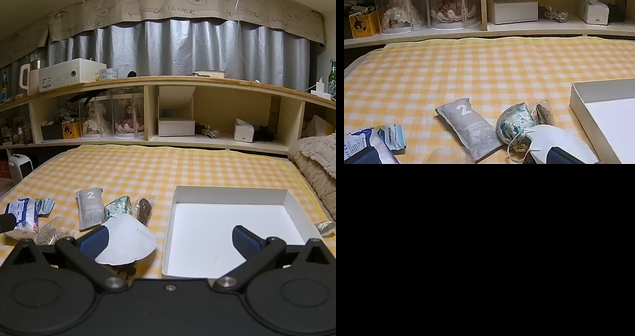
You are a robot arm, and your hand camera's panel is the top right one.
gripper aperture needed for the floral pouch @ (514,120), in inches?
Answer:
Looks like 2.7 in.
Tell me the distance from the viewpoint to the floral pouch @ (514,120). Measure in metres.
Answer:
Its depth is about 0.423 m.
